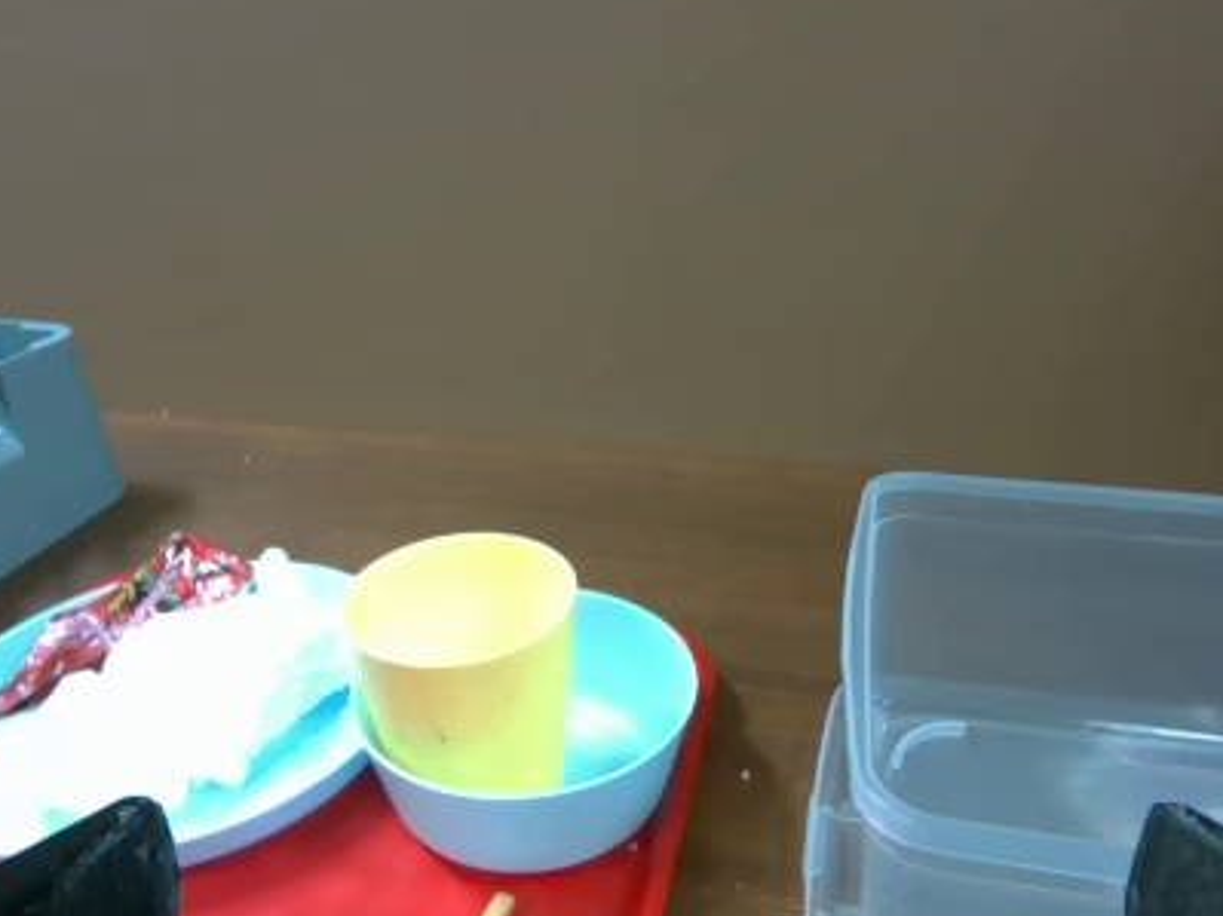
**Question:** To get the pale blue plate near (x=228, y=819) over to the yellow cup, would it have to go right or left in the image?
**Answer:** right

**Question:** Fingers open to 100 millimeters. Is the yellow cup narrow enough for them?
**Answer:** yep

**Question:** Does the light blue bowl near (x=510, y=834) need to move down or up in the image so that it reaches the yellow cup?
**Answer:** up

